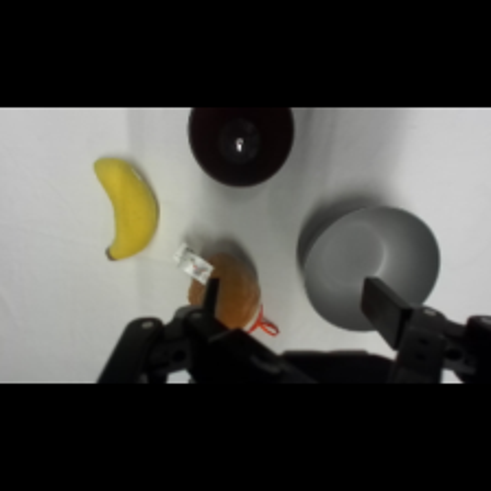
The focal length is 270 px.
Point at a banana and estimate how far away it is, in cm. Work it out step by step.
Position in the image: (134, 207)
Edges: (121, 160), (136, 253)
Size in the image = sqrt((136 - 121)^2 + (253 - 160)^2) = 94 px
Real size ≈ 12.5 cm
Distance from the camera = focal length * real size / size in the image = 270 * 12.5 / 94 = 35.9 cm
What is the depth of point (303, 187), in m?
0.38
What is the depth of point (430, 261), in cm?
36.2
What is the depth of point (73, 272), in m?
0.41
